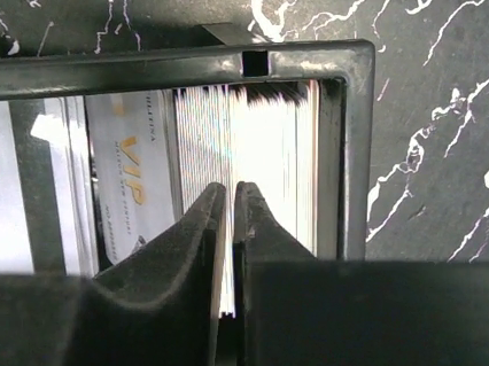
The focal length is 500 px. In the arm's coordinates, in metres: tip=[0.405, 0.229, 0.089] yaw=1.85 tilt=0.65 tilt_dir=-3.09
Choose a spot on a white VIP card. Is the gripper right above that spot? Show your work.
White VIP card: pixel (140, 161)
Spot straight below the gripper: (220, 171)
Offset right in the picture ≈ -0.028 m
Offset up in the picture ≈ -0.002 m
Picture right, in the arm's axes = (cos(yaw), sin(yaw)) = (cos(1.85), sin(1.85)) = (-0.276, 0.961)
Picture up, in the arm's axes = (-sin(yaw), cos(yaw)) = (-0.961, -0.276)
Move = offset right × picture right + offset up × picture up = -0.028 × (-0.276, 0.961) + (-0.002) × (-0.961, -0.276) = (0.010, -0.026) m
Goal = tip + move = (0.405, 0.229) + (0.010, -0.026) = (0.415, 0.203) m
Length of the move = √(0.010² + (-0.026)²) = 0.028 m
Lined up (within 0.02 m)? 0.028 ≥ 0.02, so no
